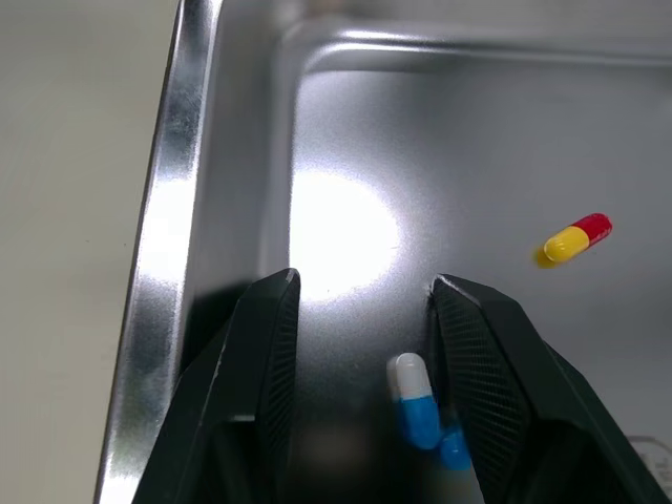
Does the blue-white capsule @ (412, 403) lie beyond 20 cm of the camera?
a. Yes
b. No
Answer:
b
How far away from the viewer does the red-yellow capsule @ (576, 239) sit?
a. 6.1 cm
b. 11.1 cm
Answer:
b
how far away is point (492, 328) from the camera in this shot
a. 2.4 cm
b. 6.9 cm
c. 11.7 cm
d. 4.1 cm
Answer:
b
